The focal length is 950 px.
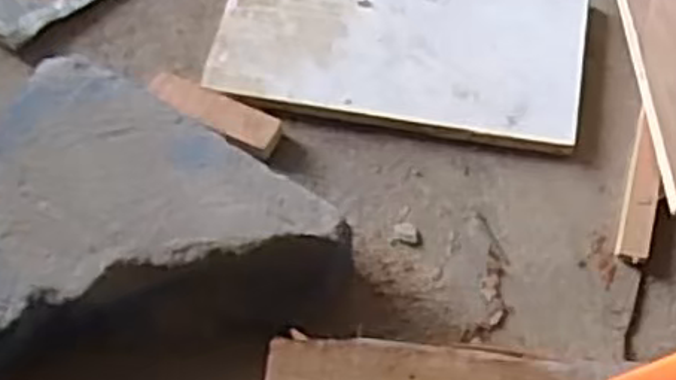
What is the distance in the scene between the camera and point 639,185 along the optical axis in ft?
2.125

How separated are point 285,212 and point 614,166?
0.245 metres

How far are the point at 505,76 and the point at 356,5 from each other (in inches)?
5.00

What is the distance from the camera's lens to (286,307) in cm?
63.0

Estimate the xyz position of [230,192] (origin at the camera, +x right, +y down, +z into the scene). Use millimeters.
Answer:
(-65, 2, 596)

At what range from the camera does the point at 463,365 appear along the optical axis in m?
0.569

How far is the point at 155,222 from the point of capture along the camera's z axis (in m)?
0.593

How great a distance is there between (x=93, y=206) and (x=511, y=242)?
0.275 meters

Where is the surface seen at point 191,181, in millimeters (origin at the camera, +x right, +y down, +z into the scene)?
(-90, -6, 602)

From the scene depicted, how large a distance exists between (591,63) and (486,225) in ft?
0.521

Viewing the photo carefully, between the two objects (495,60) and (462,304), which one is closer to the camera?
(462,304)

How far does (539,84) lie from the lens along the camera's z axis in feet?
2.261

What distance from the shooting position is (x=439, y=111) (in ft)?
2.247

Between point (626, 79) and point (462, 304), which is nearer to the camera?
point (462, 304)

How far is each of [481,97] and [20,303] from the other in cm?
33.7

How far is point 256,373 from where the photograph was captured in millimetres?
617

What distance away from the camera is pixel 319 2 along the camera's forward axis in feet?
2.385

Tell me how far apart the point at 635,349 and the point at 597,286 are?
0.049 metres

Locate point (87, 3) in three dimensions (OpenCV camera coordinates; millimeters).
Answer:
(-190, -142, 744)

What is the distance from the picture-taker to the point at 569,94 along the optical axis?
2.242 ft
